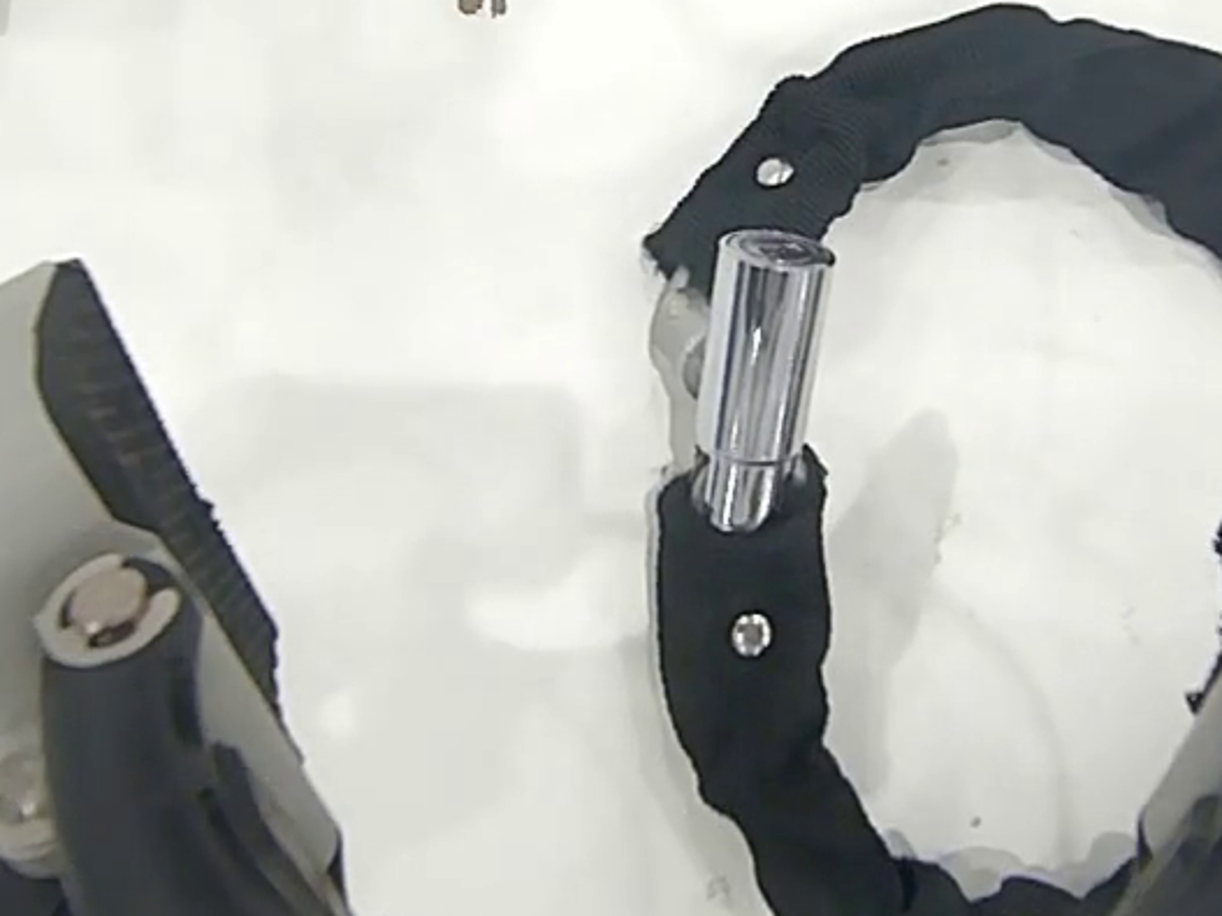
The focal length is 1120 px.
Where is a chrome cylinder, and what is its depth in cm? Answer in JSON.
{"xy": [761, 339], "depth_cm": 17.7}
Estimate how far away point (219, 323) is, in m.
0.201
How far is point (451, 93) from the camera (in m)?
0.214
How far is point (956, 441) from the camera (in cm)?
21.8
